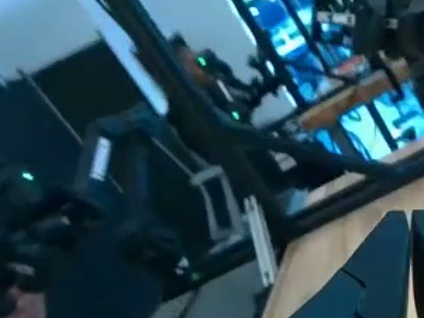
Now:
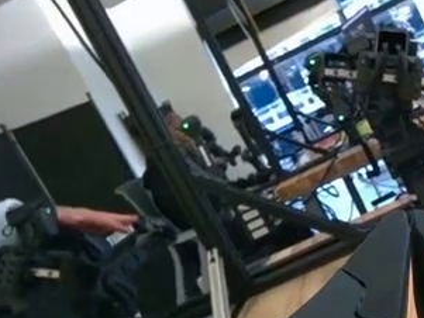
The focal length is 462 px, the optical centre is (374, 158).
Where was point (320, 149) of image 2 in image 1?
[340, 76]
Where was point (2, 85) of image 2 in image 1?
[10, 28]
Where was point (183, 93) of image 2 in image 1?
[193, 24]
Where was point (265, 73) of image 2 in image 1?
out of view
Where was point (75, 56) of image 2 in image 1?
out of view
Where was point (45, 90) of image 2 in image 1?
[54, 31]
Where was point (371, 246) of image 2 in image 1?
on the gripper
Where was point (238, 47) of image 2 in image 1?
out of view
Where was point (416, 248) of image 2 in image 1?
on the gripper
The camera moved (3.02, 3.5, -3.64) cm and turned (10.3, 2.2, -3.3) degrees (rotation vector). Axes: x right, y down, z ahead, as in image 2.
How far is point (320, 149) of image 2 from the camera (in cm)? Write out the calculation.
Same point in image 1: (340, 76)
Lens distortion: small
Without the rotation = (340, 76) rotated by (-10.3, -2.2, 3.3) degrees = (325, 157)
Parallax in y = 157 − 149 = 8 px, too small to triangulate
Depth ≈ 202.1 cm
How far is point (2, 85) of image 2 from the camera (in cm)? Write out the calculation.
Same point in image 1: (10, 28)
Lens distortion: too large to triangulate
Depth ≈ 298.1 cm
